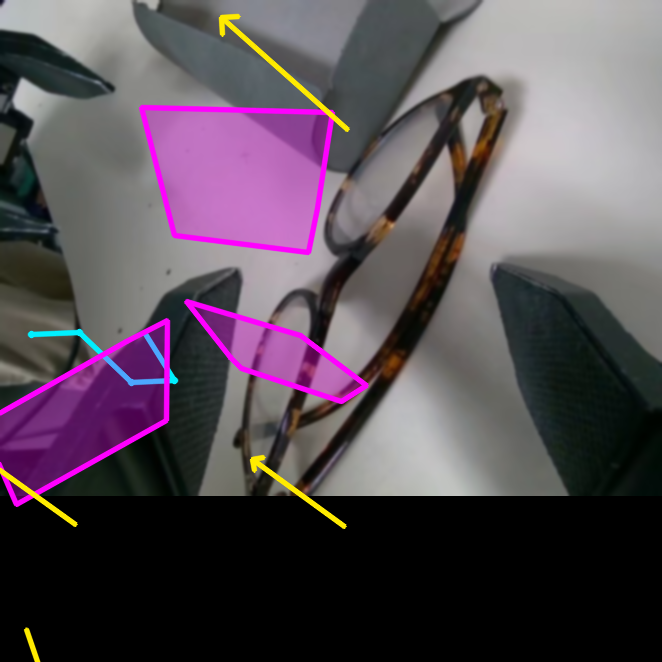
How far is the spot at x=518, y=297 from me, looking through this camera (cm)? around 8.6 cm
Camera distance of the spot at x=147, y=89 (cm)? around 24.0 cm
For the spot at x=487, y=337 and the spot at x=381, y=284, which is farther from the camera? the spot at x=381, y=284
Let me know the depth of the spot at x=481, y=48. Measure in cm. around 12.6 cm
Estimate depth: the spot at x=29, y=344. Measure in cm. around 80.2 cm
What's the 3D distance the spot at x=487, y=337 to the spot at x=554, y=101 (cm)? around 6.5 cm
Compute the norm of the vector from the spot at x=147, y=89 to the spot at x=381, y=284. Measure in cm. around 20.0 cm
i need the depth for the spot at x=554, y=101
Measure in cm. around 10.8 cm
